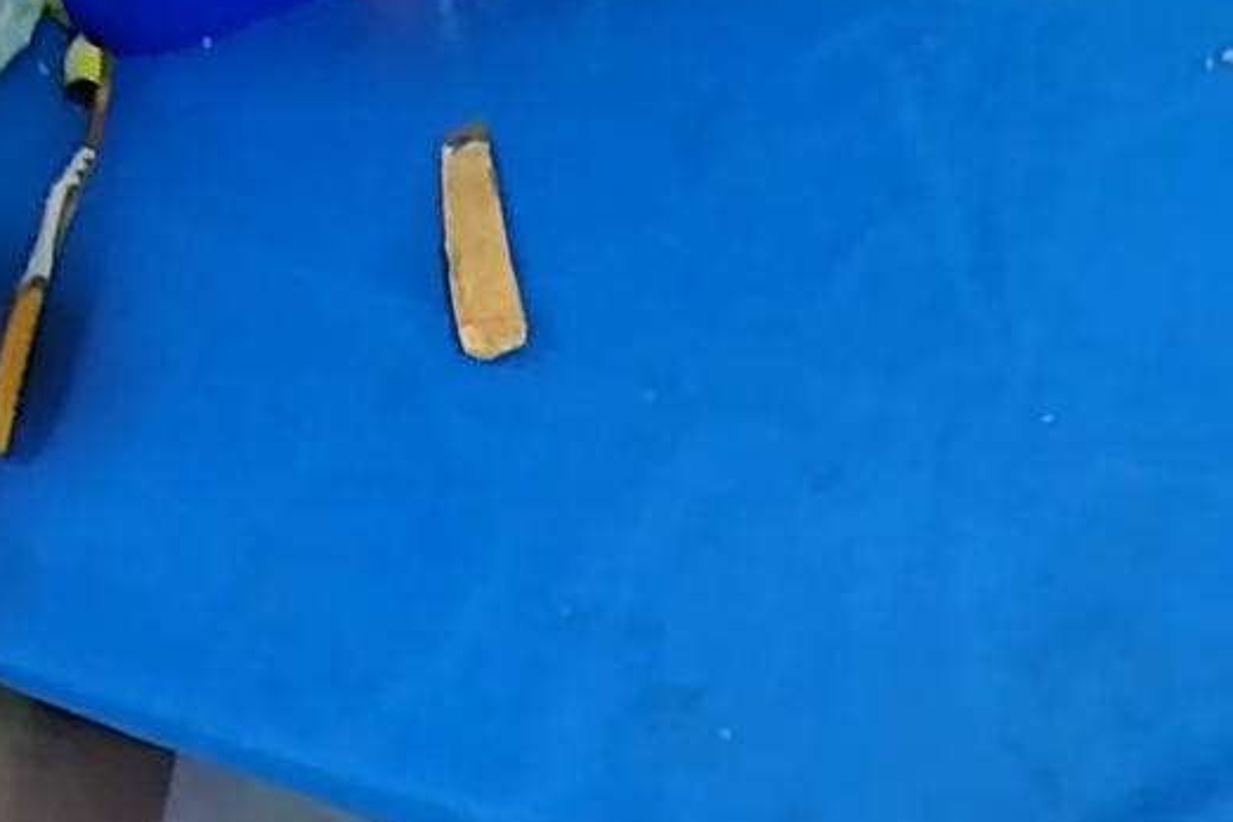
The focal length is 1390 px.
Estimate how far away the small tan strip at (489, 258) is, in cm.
49.1
